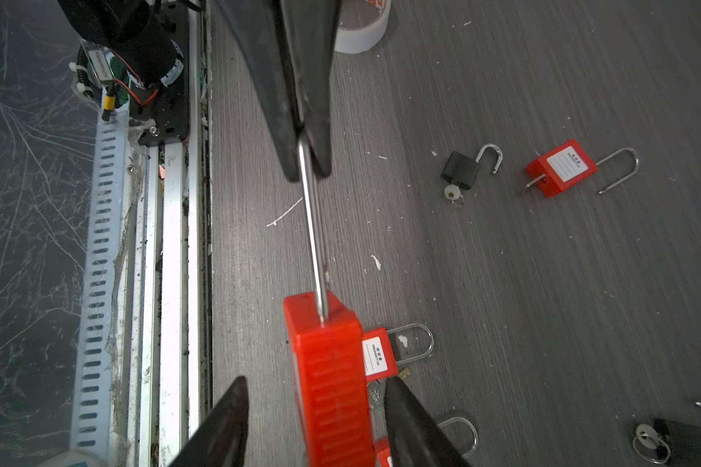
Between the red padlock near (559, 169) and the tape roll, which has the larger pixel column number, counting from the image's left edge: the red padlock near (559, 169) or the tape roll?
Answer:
the red padlock
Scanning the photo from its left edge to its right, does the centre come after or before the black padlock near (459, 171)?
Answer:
before
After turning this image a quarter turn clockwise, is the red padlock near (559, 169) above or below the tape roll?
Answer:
below
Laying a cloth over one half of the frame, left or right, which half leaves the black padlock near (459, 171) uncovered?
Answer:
left
